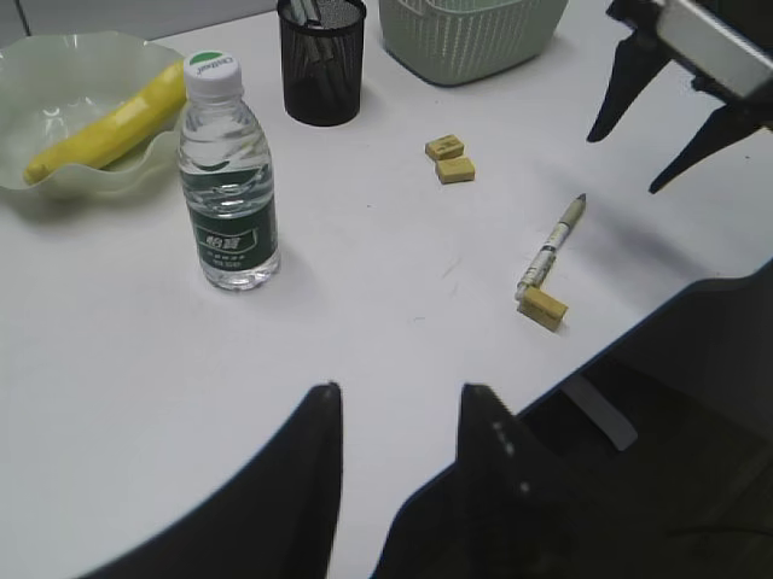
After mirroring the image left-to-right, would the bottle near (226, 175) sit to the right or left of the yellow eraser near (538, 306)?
right

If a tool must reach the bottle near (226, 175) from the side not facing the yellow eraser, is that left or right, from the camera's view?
left

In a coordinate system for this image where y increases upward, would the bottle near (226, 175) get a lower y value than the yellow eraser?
no

